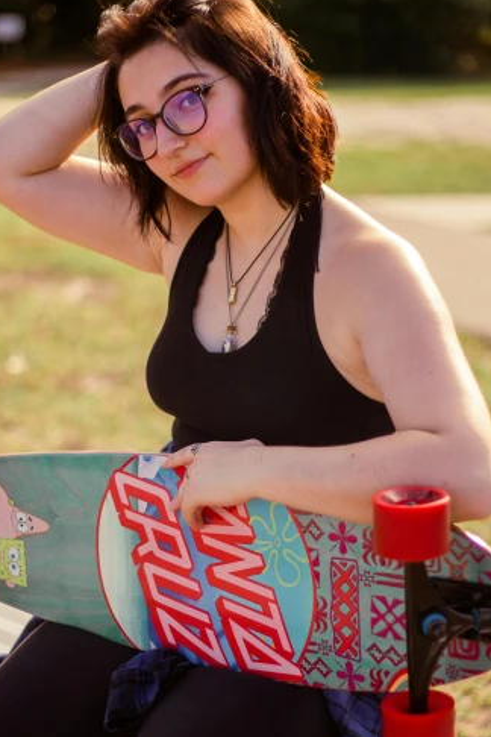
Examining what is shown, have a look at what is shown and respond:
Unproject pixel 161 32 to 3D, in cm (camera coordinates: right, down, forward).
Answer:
(-13, -51, 191)

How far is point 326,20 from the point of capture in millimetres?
28486

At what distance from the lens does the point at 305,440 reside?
183cm

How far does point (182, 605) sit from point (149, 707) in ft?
0.60

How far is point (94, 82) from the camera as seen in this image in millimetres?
2187

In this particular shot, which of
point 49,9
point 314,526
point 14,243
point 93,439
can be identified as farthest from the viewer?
point 49,9

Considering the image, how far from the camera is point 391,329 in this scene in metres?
1.68

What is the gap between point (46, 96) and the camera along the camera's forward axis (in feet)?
7.59

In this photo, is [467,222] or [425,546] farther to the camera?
[467,222]

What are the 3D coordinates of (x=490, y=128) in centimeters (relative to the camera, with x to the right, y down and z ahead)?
(317, -310, 1614)

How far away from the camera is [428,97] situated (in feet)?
69.8

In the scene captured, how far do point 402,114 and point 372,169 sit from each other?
22.3ft

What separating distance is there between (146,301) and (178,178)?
15.1 feet

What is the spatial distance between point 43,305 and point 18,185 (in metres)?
4.22

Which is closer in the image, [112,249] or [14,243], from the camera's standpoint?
[112,249]

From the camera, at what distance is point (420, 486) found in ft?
5.23

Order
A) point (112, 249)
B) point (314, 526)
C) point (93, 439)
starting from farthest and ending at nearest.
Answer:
point (93, 439) > point (112, 249) > point (314, 526)

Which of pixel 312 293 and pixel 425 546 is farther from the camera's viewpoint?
pixel 312 293

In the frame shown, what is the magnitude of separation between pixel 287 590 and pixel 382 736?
0.25m

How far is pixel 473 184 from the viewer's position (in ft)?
35.1

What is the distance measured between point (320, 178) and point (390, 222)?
21.3ft

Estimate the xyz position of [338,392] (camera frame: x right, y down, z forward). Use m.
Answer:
(0.14, 0.03, 1.81)

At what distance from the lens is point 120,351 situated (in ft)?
18.8
